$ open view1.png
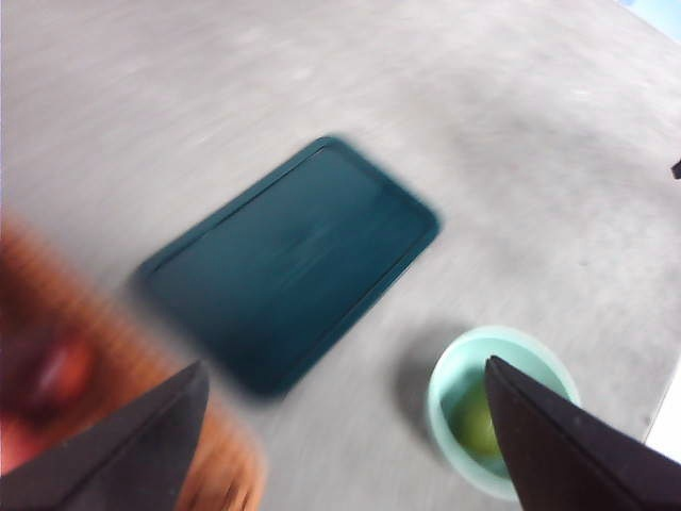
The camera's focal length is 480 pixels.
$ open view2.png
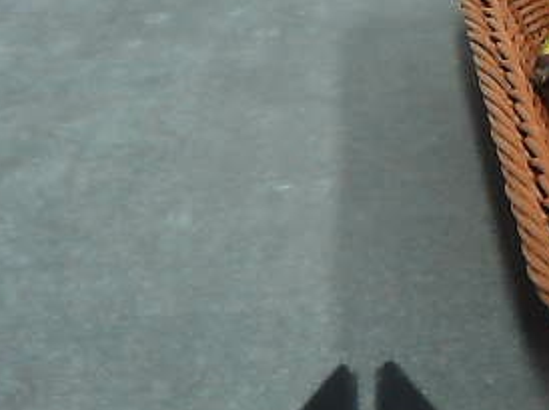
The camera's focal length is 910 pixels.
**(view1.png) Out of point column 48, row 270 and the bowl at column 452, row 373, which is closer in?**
point column 48, row 270

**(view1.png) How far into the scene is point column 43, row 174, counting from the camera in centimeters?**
43.9 centimeters

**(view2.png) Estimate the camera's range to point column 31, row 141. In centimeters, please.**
44.9 centimeters

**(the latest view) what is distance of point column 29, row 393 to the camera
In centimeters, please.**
30.5 centimeters

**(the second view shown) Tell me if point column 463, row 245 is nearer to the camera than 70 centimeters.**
yes

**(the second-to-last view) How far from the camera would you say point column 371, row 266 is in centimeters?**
45.8 centimeters

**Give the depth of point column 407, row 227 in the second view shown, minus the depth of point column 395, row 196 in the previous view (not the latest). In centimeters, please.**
-16.0 centimeters

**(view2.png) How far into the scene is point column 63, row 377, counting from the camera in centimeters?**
30.9 centimeters

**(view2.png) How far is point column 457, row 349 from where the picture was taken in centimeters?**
28.8 centimeters

